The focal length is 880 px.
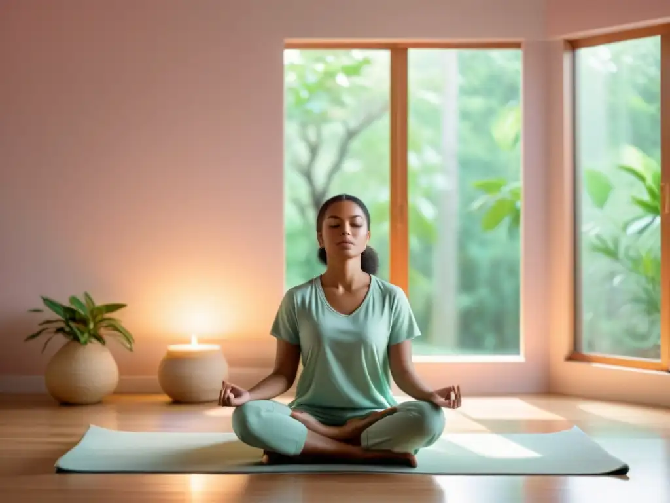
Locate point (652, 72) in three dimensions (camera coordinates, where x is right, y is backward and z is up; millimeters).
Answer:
(1567, -4359, 884)

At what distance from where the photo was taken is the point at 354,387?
9.75 feet

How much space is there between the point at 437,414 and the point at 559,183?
2181 mm

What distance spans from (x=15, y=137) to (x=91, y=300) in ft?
3.21

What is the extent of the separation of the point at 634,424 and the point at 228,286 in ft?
6.88

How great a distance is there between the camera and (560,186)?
15.1 feet

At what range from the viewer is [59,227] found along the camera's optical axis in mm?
4602

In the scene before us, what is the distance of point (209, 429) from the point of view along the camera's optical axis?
3.63m

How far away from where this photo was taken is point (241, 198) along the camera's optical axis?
461 centimetres

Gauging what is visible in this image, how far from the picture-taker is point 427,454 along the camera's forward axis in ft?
10.2

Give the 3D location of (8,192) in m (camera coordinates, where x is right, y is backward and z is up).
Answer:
(-1.70, -4.59, 0.31)

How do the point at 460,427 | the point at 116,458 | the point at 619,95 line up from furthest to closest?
1. the point at 619,95
2. the point at 460,427
3. the point at 116,458

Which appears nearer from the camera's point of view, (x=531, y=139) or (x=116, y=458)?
(x=116, y=458)

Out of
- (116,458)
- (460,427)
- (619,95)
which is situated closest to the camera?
(116,458)

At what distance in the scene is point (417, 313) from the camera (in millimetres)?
4746

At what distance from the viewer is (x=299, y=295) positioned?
3.04 metres

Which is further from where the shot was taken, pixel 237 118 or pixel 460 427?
pixel 237 118

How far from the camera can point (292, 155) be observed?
15.6ft

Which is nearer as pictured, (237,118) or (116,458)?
(116,458)

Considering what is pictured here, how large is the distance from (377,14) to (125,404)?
2348mm

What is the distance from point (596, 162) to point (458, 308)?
1047 millimetres

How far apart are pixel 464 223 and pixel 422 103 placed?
683 mm

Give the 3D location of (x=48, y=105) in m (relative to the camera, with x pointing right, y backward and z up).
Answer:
(-1.49, -4.59, 0.76)
